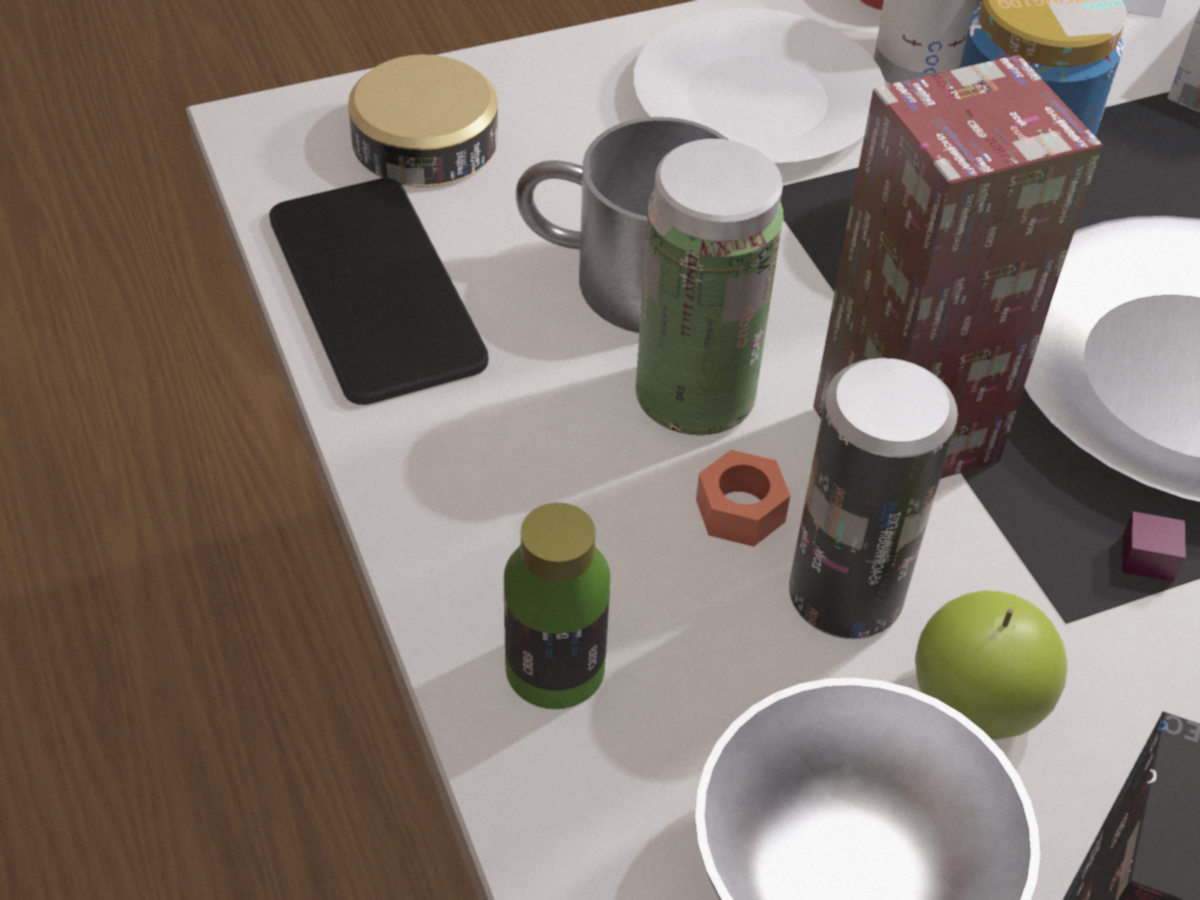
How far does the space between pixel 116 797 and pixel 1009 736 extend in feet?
3.295

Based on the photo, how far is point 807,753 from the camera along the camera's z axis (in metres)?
0.693

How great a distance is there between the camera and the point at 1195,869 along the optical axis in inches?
18.15

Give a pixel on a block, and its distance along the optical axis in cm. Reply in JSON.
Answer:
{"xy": [1153, 546], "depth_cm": 76.9}

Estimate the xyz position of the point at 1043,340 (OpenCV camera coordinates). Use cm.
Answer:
(22.9, -5.7, 86.4)

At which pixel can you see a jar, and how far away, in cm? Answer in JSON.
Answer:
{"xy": [707, 285], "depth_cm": 74.8}

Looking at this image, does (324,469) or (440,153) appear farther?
(440,153)

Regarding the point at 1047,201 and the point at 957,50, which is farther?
the point at 957,50

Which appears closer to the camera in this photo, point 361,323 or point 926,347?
point 926,347

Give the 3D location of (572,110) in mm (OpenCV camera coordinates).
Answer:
(-16, -203, 1000)

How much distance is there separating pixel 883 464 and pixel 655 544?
158 mm

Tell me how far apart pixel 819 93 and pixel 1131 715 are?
445 millimetres

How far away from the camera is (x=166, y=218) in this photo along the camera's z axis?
6.520ft

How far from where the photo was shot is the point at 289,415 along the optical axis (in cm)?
178.7

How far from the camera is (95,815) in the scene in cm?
147.0

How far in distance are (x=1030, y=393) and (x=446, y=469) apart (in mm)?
291

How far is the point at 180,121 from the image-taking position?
210.8 cm

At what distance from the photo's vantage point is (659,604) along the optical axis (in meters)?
0.763

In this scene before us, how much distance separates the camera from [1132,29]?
1.073m
